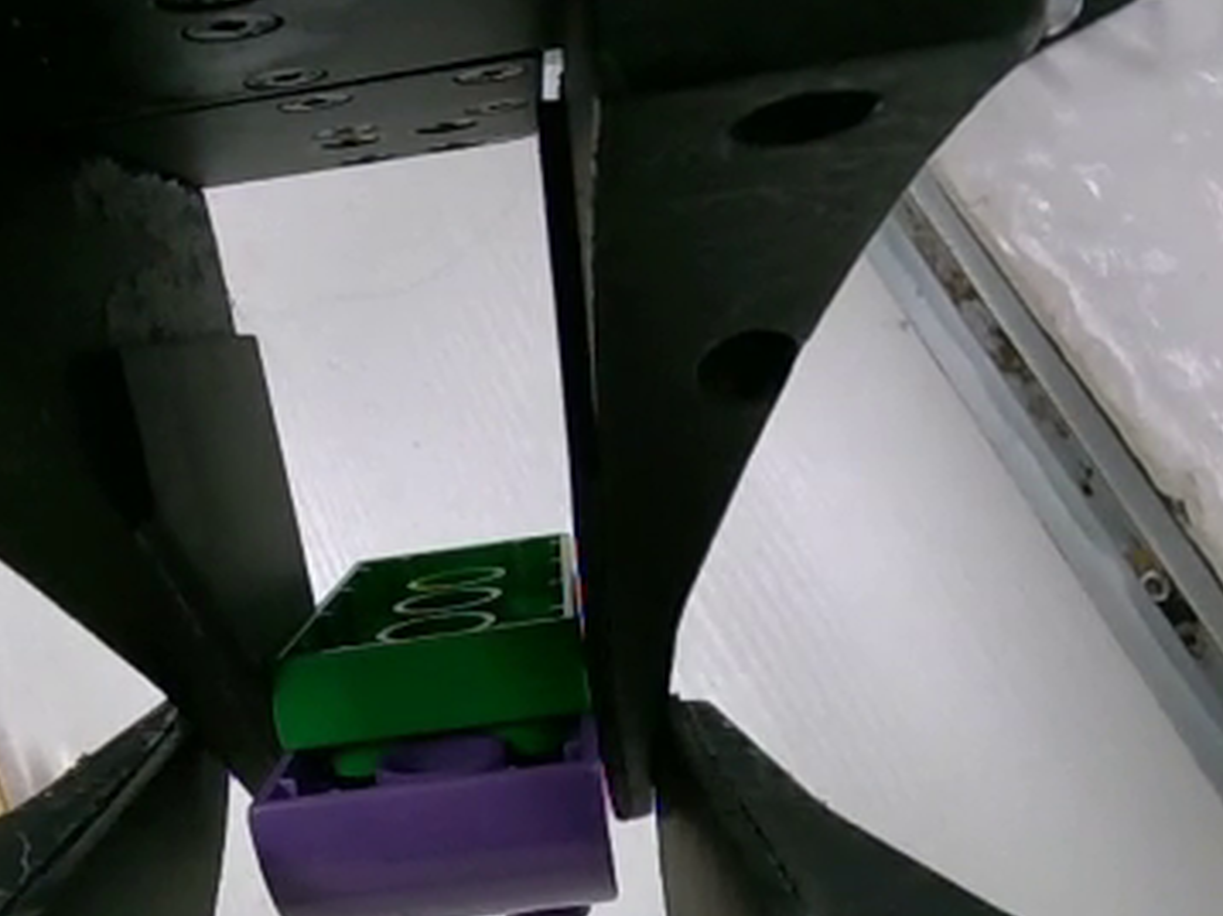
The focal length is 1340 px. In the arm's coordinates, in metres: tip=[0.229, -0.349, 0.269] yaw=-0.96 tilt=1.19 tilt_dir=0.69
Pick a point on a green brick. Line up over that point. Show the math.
Green brick: at (428, 640)
Spot straight below the gripper: (435, 728)
Error right in the image ≈ 0.004 m
Error up in the image ≈ 0.006 m
Image right, in the arm's axes = (cos(yaw), sin(yaw)) = (cos(-0.96), sin(-0.96)) = (0.574, -0.819)
Image up, in the arm's axes = (-sin(yaw), cos(yaw)) = (0.819, 0.574)
Move = error right × image right + error up × image up = 0.004 × (0.574, -0.819) + 0.006 × (0.819, 0.574) = (0.007, 0.000) m
Target = tip + move = (0.229, -0.349) + (0.007, 0.000) = (0.236, -0.349) m
Distance to move = √(0.007² + 0.000²) = 0.007 m
Already lined up (within 0.02 m)? 0.007 < 0.02, so yes
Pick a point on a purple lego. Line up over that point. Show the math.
Purple lego: at (466, 828)
Spot straight below the gripper: (435, 728)
Error right in the image ≈ 0.009 m
Error up in the image ≈ -0.014 m
Image right, in the arm's axes = (cos(yaw), sin(yaw)) = (cos(-0.96), sin(-0.96)) = (0.574, -0.819)
Image up, in the arm's axes = (-sin(yaw), cos(yaw)) = (0.819, 0.574)
Move = error right × image right + error up × image up = 0.009 × (0.574, -0.819) + (-0.014) × (0.819, 0.574) = (-0.006, -0.015) m
Target = tip + move = (0.229, -0.349) + (-0.006, -0.015) = (0.223, -0.364) m
Distance to move = √((-0.006)² + (-0.015)²) = 0.016 m
Already lined up (within 0.02 m)? 0.016 < 0.02, so yes
